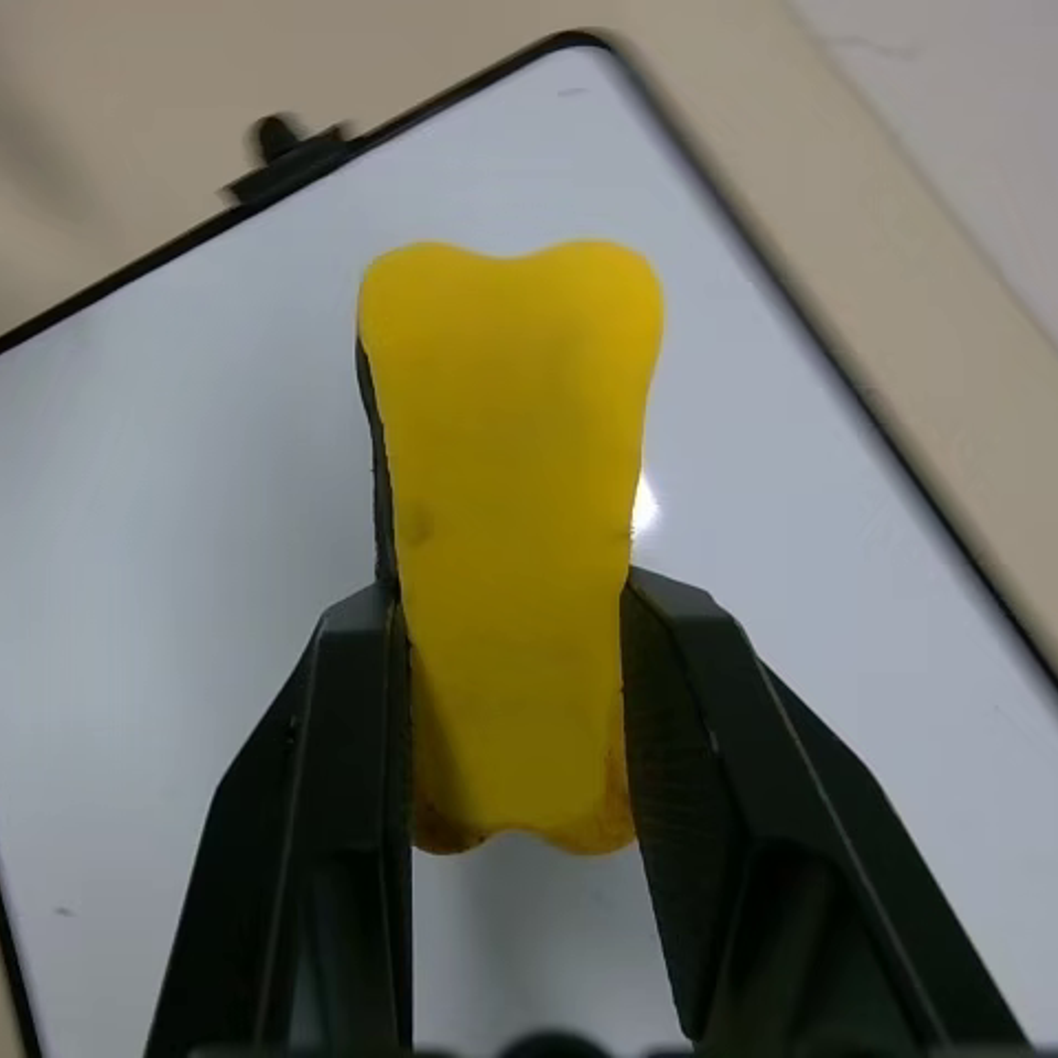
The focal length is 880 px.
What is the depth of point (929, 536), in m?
0.14
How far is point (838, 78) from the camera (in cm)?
18.0
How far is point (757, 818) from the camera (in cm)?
6.3
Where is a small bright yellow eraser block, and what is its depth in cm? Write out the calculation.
Position in the image: (510, 362)
Endpoints: (511, 258), (511, 827)
Span in pixels = 827 - 258 = 569 px
True span ~ 6.1 cm
Depth = focal length * true span / span in pixels = 880 * 6.1 / 569 = 9.4 cm
